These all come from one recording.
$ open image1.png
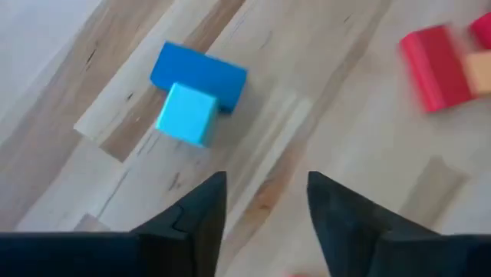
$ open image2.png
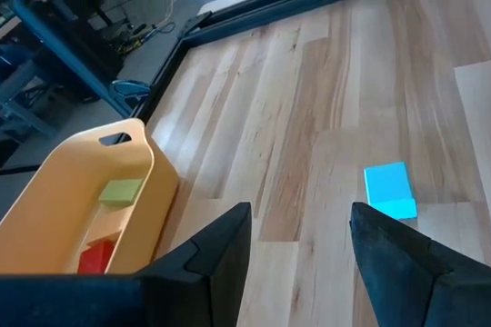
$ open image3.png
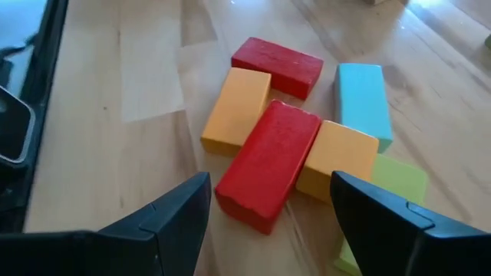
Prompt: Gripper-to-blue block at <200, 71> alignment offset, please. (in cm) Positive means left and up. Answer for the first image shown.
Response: +4.2, +4.2

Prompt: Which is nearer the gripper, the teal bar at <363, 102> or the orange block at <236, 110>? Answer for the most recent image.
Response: orange block

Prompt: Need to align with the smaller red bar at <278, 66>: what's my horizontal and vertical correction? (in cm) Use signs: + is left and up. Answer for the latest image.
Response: -0.8, +4.2

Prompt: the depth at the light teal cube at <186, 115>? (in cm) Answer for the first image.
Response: 14.8

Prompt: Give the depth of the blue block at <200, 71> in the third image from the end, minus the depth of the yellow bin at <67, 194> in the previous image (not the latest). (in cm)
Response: -16.9

